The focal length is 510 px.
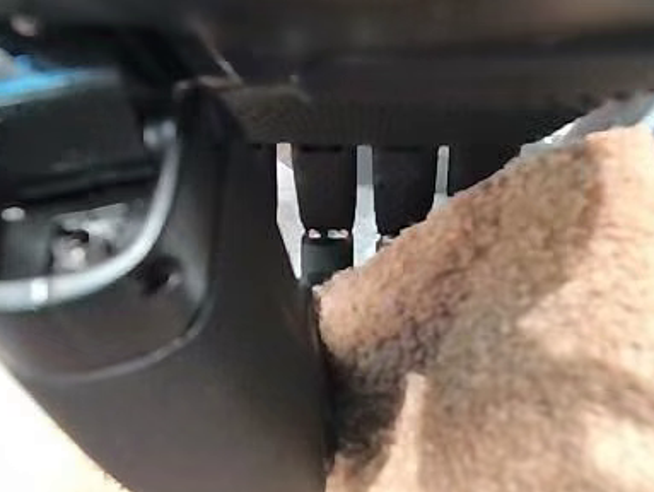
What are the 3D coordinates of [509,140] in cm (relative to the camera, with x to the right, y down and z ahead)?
(2.8, -1.6, 7.8)

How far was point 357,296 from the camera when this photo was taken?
94 millimetres

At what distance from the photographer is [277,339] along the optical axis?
0.078 meters

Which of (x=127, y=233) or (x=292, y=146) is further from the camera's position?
(x=292, y=146)

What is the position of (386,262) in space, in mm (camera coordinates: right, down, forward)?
(11, 3, 94)

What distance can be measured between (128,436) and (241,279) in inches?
1.15

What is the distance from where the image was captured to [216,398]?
72mm

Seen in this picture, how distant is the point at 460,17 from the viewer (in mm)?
54

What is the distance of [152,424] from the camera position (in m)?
0.073

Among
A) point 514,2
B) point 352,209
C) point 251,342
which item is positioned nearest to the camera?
point 514,2

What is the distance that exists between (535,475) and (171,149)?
0.232ft

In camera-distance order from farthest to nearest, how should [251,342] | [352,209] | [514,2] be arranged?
1. [352,209]
2. [251,342]
3. [514,2]

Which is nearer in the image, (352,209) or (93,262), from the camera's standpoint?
(93,262)

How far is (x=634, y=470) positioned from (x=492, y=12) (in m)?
0.065

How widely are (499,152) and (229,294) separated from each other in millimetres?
54

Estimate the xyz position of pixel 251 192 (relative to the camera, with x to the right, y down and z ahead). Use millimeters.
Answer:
(-10, -7, 71)

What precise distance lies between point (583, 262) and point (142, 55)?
0.067 metres

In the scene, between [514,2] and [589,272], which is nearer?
[514,2]

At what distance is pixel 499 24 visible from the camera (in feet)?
0.178

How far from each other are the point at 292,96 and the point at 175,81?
0.015m

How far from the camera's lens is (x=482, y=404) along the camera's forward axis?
0.274ft

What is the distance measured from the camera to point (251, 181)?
0.071 m

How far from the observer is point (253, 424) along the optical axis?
0.079 meters
